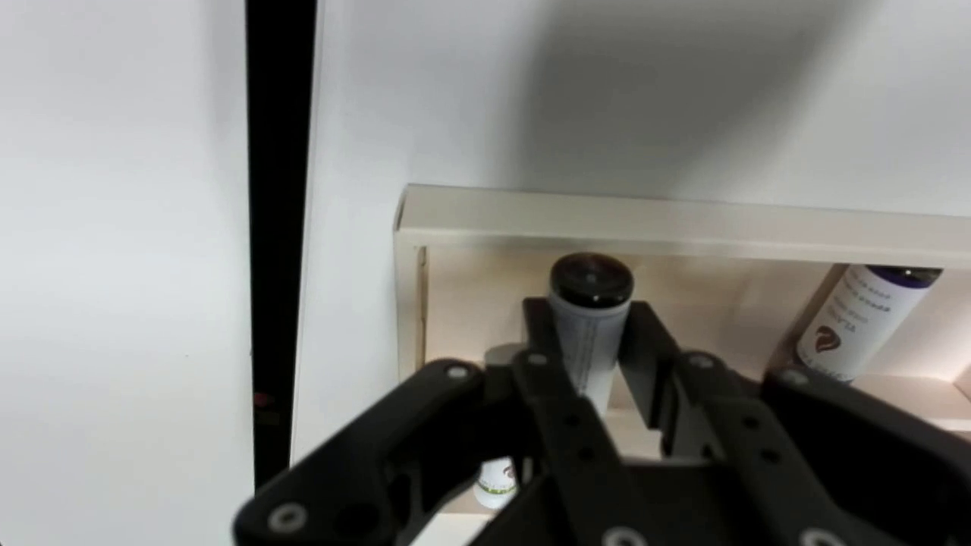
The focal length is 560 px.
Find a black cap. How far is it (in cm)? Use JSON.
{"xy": [592, 279], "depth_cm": 15.7}
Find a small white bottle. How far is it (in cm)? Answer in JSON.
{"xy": [878, 293], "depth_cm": 18.9}
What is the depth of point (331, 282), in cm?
21.1
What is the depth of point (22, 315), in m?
0.222
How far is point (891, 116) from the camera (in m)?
0.170
